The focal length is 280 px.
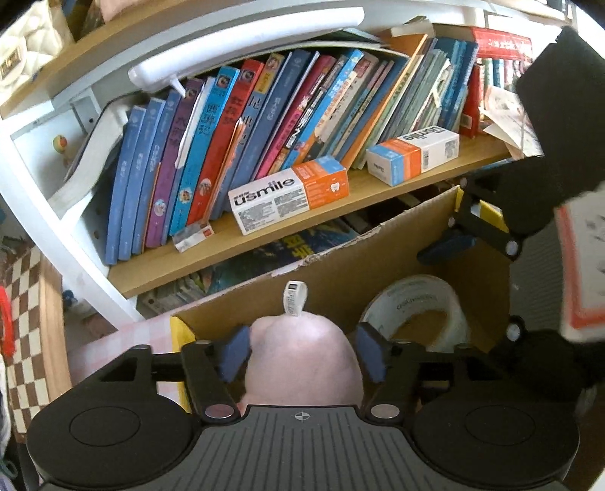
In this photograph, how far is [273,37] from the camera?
17.3 centimetres

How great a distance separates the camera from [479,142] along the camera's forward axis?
0.38 m

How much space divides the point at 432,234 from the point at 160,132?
12.14 inches

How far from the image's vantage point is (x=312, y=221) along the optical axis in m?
0.34

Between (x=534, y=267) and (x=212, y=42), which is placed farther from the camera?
(x=212, y=42)

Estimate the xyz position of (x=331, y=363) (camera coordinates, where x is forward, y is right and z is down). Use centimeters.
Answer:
(13.6, 1.4, 5.2)

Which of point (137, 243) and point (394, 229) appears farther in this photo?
point (137, 243)

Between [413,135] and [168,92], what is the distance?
0.34m

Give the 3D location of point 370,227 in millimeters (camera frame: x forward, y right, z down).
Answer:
(465, 112, -55)

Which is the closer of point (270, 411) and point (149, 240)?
point (270, 411)

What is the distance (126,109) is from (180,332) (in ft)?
0.88

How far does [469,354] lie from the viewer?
0.08m

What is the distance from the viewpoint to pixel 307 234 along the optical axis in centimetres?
46.3

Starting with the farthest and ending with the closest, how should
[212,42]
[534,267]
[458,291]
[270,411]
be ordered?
[458,291], [212,42], [534,267], [270,411]

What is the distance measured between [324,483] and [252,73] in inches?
13.61

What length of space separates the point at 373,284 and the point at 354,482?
0.596 ft

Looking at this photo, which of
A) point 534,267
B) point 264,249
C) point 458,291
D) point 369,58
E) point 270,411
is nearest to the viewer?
point 270,411

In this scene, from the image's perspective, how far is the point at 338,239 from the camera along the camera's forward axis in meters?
0.45

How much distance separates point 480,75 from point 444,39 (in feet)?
0.28

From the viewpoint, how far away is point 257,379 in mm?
140

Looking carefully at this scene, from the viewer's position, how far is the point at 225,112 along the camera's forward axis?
289 mm

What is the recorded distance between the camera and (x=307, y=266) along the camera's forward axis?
0.18 metres

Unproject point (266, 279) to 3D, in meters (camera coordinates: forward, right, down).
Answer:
(0.176, -0.023, 0.012)
